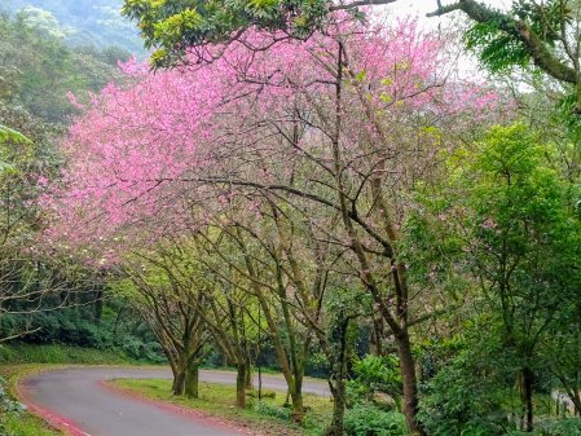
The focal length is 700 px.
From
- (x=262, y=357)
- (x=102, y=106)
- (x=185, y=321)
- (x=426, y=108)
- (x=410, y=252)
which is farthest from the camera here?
(x=262, y=357)

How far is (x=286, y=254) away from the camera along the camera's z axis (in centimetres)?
1431

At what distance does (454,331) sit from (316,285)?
12.7 ft

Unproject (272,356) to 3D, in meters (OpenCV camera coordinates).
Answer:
(-1.20, 9.13, 46.08)

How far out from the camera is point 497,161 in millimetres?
8610

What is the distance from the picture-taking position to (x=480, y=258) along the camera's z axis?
30.0ft

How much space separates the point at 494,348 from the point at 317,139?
5381 mm

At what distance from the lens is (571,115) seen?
794cm

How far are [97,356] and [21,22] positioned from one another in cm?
1914

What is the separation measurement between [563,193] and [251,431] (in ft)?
35.0

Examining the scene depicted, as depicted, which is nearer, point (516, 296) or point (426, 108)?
point (516, 296)

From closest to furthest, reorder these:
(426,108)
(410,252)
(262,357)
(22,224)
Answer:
(410,252)
(426,108)
(22,224)
(262,357)

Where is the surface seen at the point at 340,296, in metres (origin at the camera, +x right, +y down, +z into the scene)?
(0.91, 1.43, 12.69)

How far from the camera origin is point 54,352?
37328 mm

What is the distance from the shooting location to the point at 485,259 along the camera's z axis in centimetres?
915

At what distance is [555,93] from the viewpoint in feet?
41.9

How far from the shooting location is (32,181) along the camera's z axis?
1783 cm

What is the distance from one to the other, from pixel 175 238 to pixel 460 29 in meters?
7.57

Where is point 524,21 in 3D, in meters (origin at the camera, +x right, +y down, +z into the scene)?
(2.42, -2.03, 7.28)

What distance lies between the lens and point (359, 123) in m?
10.5

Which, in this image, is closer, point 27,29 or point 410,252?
point 410,252

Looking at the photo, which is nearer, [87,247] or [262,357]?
[87,247]

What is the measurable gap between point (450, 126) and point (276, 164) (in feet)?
9.79
